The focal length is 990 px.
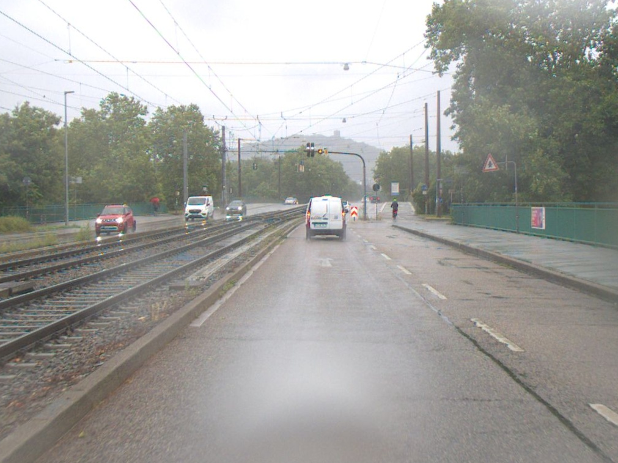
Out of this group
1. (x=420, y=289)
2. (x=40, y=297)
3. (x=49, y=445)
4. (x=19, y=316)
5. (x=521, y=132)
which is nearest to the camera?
(x=49, y=445)

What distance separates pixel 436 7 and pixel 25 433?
215 feet

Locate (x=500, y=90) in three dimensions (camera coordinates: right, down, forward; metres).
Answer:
(12.64, -8.87, 64.60)

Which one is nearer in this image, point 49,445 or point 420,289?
point 49,445

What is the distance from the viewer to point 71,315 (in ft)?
46.5

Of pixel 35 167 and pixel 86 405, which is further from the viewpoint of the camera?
pixel 35 167

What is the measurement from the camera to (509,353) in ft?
33.6

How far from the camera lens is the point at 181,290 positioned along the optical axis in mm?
16782

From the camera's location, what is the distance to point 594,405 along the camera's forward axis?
762cm

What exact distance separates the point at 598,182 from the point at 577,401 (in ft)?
183

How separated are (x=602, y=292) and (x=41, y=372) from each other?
11206 mm

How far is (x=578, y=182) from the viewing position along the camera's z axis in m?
61.9

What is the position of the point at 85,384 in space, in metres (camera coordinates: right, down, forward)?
(-1.71, 1.11, 7.64)

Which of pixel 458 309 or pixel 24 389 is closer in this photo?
pixel 24 389

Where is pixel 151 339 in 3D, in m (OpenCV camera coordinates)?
(-1.61, 1.05, 10.20)

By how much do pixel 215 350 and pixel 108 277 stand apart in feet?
37.3

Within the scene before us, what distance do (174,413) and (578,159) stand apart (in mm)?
57464

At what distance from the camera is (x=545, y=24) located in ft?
208

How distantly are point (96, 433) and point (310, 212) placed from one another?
117 feet

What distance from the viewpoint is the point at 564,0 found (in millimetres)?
65281

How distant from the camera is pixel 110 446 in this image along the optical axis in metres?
6.39

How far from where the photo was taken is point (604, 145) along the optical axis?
62563mm

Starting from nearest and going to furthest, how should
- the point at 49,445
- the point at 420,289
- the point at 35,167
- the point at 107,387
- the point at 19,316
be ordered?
1. the point at 49,445
2. the point at 107,387
3. the point at 19,316
4. the point at 420,289
5. the point at 35,167
